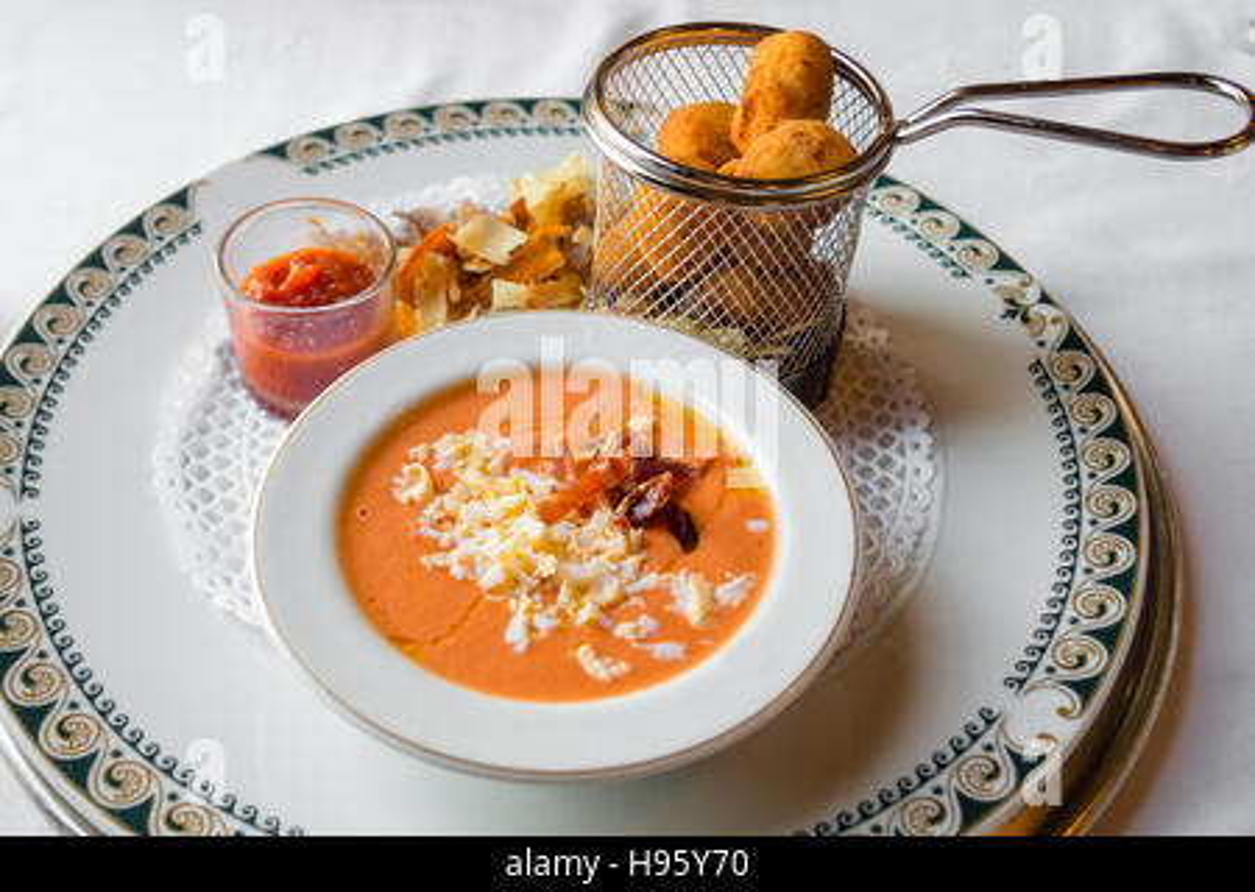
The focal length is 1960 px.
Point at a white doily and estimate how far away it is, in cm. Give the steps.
Pixel: (249, 439)
Edge pixels: (154, 450), (935, 455)
Size in the image = √((935 - 154)² + (455 - 450)²) = 781 px
True size ≈ 22.5 cm
Distance from the camera = focal length · true size / size in the image = 1960 · 22.5 / 781 = 56.5 cm
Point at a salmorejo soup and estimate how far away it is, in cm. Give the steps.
Pixel: (556, 536)
Edge pixels: (338, 531), (773, 542)
Size in the image = √((773 - 338)² + (542 - 531)²) = 435 px
True size ≈ 11.1 cm
Distance from the camera = focal length · true size / size in the image = 1960 · 11.1 / 435 = 50.0 cm
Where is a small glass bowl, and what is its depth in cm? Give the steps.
Pixel: (305, 330)
Edge pixels: (285, 416), (322, 199)
Size in the image = √((322 - 285)² + (416 - 199)²) = 220 px
True size ≈ 6.4 cm
Distance from the camera = focal length · true size / size in the image = 1960 · 6.4 / 220 = 57.0 cm
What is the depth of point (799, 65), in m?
0.554
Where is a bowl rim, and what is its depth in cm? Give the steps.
Pixel: (601, 701)
Edge pixels: (249, 528), (846, 623)
Size in the image = √((846 - 249)² + (623 - 528)²) = 605 px
True size ≈ 14.4 cm
Distance from the camera = focal length · true size / size in the image = 1960 · 14.4 / 605 = 46.7 cm
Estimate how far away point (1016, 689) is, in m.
0.505
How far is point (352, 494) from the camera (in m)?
0.508
